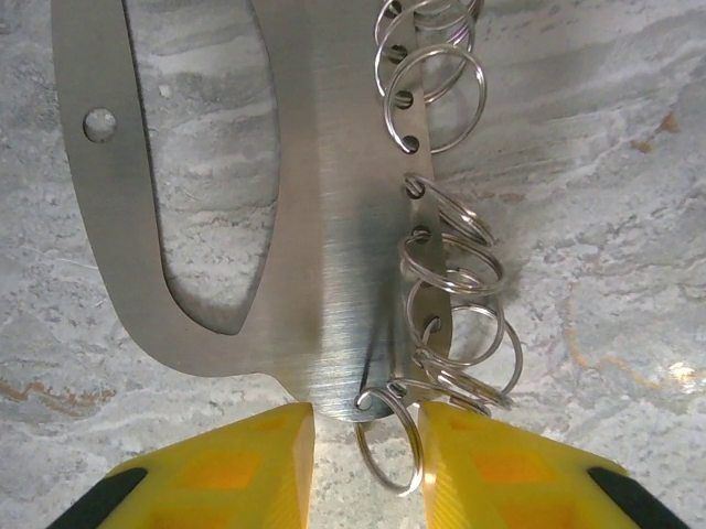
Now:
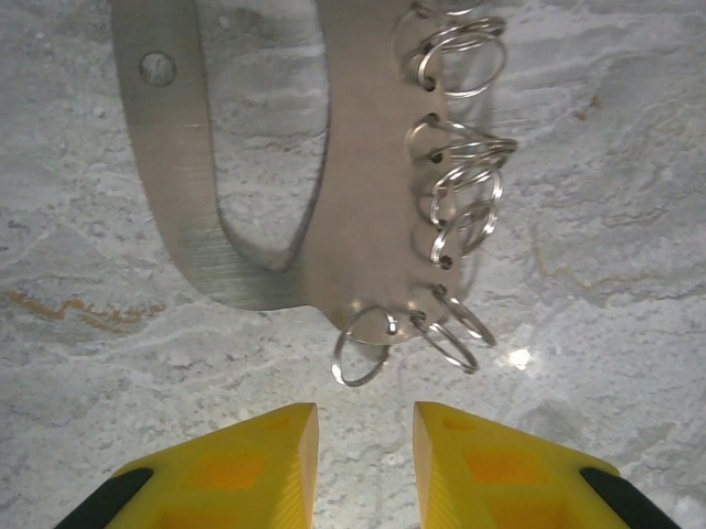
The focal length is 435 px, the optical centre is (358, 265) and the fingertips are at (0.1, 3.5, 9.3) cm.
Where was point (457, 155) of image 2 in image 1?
[447, 217]
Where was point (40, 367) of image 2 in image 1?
[9, 444]
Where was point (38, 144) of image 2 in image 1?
[0, 235]
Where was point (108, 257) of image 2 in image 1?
[63, 341]
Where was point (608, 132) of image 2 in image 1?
[690, 165]
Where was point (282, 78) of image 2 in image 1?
[228, 144]
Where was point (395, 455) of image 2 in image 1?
out of view
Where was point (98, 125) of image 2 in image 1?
[50, 211]
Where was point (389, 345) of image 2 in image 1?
[364, 425]
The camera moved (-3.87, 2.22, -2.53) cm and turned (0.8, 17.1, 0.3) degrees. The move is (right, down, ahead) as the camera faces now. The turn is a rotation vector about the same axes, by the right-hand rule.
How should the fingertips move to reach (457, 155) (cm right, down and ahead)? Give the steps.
Same point in image 1: (447, 217)
Lens distortion: small
Without the rotation = (447, 217) rotated by (-0.8, -17.1, -0.3) degrees = (316, 224)
Parallax in x = 316 - 457 = -141 px
Pixels from centre = 316 - 358 = -42 px
Depth = (focal length * move right - pixels from centre * move ahead) / parallax = (435 * (-3.87) - (-42) * (-2.53)) / (-141) = (-1683.45 - 106.26) / (-141) = -1789.71 / (-141) = 12.7 cm
Right of the camera = (x - centre x) * depth / focal length = (457 - 358) * 12.7 / 435 = 2.9 cm
Down from the camera = (y - centre y) * depth / focal length = (155 - 265) * 12.7 / 435 = -3.2 cm
From the fingertips = (right, down, depth) - fingertips = (2.9, -3.2, 12.7) - (0.1, 3.5, 9.3) = (2.8, -6.7, 3.4) cm
Between the fingers? no
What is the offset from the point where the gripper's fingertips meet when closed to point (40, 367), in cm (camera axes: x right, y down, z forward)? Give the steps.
Same point in image 1: (9, 444)
Lens distortion: small
Without the rotation = (9, 444) rotated by (-0.8, -17.1, -0.3) degrees = (-286, 526)
Parallax in x = -286 - 40 = -326 px
Pixels from centre = -286 - 358 = -644 px
Depth = (focal length * move right - pixels from centre * move ahead) / parallax = (435 * (-3.87) - (-644) * (-2.53)) / (-326) = (-1683.45 - 1629.32) / (-326) = -3312.77 / (-326) = 10.2 cm
Right of the camera = (x - centre x) * depth / focal length = (40 - 358) * 10.2 / 435 = -7.5 cm
Down from the camera = (y - centre y) * depth / focal length = (367 - 265) * 10.2 / 435 = 2.4 cm
From the fingertips = (right, down, depth) - fingertips = (-7.5, 2.4, 10.2) - (0.1, 3.5, 9.3) = (-7.6, -1.1, 0.9) cm
Between the fingers? no
